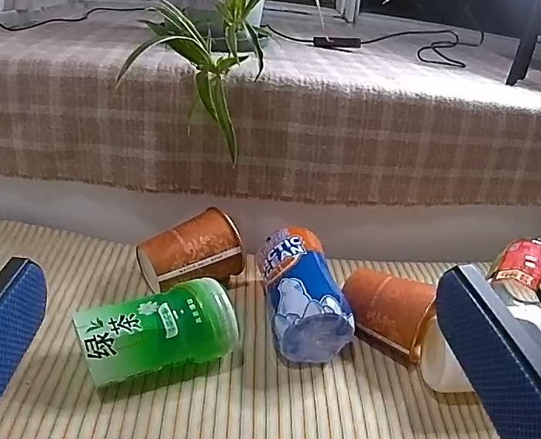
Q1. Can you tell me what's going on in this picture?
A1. Several cups and containers, including a green one and a blue one, lie on a striped surface between two dark blue gripper fingers, with a cloth-covered ledge and a leafy plant behind them.

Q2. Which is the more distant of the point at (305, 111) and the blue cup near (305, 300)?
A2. The farther one is the point at (305, 111).

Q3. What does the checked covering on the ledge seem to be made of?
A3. It seems to be made of woven fabric.

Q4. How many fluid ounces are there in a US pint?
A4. There are 16 US fluid ounces in a US pint.

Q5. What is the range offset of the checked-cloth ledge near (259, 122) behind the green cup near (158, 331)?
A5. by 14.2 cm

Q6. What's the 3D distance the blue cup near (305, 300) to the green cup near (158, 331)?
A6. I get 11.2 cm.

